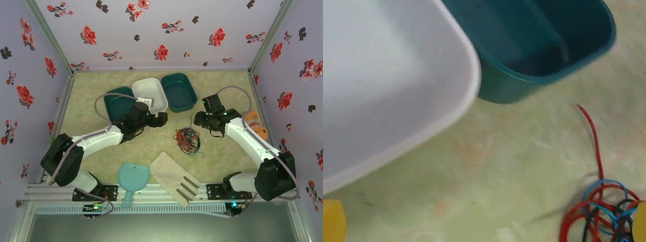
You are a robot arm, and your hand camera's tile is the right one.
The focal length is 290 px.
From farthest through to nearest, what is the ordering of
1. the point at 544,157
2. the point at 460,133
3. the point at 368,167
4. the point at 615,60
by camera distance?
the point at 615,60, the point at 544,157, the point at 460,133, the point at 368,167

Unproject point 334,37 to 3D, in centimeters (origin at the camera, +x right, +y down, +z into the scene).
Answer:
(-12.3, -6.8, 23.5)

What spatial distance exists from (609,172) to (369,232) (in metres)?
0.219

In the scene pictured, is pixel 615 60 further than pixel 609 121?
Yes

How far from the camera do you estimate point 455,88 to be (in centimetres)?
20.3

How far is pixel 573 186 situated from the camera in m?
0.265

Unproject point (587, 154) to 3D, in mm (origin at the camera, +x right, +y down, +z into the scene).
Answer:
(101, 32, 285)

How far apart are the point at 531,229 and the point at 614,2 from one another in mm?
353

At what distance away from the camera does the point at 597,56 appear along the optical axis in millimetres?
248

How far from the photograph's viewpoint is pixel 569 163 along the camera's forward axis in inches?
10.77

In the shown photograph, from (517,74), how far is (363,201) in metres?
0.138

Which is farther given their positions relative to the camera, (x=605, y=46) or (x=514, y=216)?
(x=605, y=46)

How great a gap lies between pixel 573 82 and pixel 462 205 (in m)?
0.183

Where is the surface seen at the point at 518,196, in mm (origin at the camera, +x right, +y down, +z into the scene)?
(28, 62, 242)

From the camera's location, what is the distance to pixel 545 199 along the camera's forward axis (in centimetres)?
25.0

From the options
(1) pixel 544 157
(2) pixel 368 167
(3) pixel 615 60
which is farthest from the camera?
(3) pixel 615 60

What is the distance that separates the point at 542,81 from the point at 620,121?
6.10 inches

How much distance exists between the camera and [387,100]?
230 millimetres

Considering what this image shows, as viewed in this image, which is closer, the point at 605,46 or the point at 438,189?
the point at 438,189

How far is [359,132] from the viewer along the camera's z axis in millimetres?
214

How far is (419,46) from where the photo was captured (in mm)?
239

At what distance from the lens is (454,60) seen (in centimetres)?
20.9

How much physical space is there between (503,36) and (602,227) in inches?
8.11
